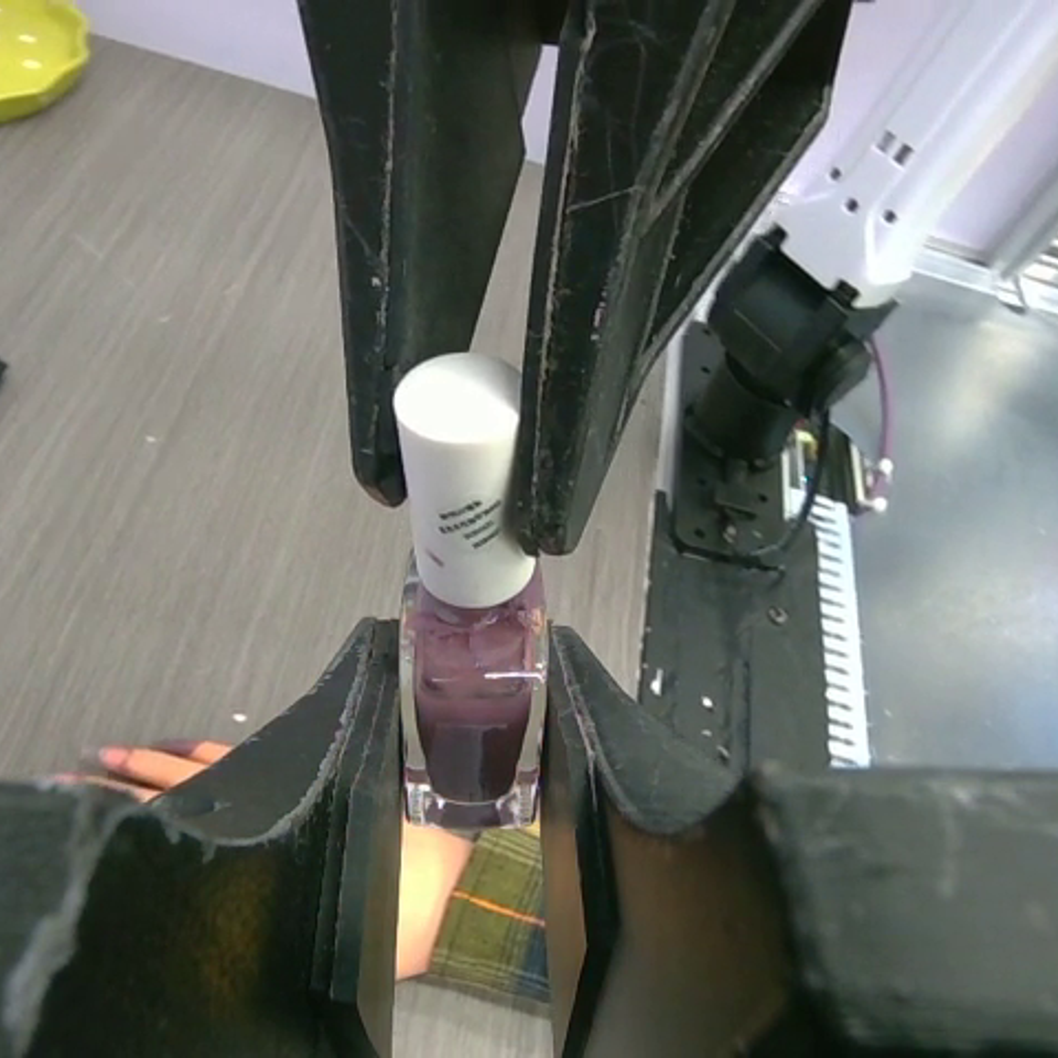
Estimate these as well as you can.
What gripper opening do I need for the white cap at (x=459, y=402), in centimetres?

1.3 cm

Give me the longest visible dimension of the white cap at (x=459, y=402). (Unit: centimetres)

3.3 cm

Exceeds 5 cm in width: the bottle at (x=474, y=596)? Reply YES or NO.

NO

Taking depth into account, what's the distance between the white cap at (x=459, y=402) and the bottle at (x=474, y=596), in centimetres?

2.7 cm

